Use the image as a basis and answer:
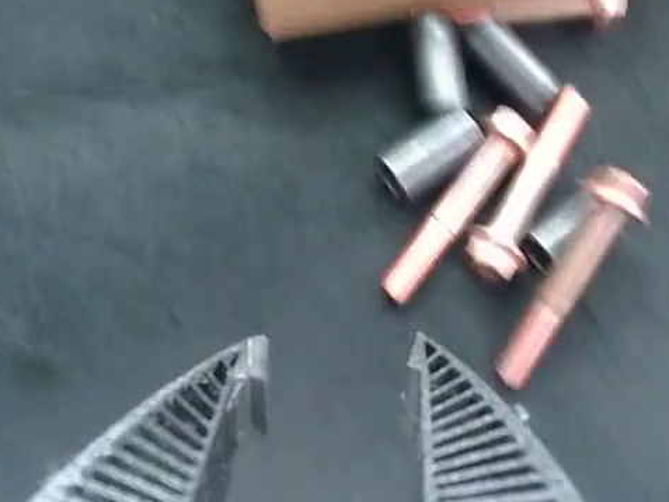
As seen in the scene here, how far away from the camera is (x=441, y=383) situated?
0.114 m

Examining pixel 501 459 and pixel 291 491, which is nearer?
pixel 501 459

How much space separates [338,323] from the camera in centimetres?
21.4

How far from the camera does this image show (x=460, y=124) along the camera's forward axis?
216 millimetres

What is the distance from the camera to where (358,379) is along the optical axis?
0.212 metres

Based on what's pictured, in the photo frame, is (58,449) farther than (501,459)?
Yes

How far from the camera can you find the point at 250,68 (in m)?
0.226

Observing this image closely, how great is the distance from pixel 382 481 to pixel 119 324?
0.330 ft

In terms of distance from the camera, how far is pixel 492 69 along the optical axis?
9.00 inches

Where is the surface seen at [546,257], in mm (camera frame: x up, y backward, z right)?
(-2, -214, 70)

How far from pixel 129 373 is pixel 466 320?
11.4cm

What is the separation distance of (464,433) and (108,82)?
0.587 feet

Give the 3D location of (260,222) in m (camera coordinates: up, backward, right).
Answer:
(0.010, -0.217, -0.025)

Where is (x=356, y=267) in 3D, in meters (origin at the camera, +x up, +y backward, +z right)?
(-0.006, -0.217, 0.008)

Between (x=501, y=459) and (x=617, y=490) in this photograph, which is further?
(x=617, y=490)

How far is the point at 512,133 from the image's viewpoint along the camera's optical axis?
218 mm

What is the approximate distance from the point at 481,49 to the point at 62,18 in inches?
5.80

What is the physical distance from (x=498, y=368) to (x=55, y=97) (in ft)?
0.581

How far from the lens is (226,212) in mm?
217

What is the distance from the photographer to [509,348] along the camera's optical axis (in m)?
0.215

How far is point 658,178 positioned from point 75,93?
0.677ft
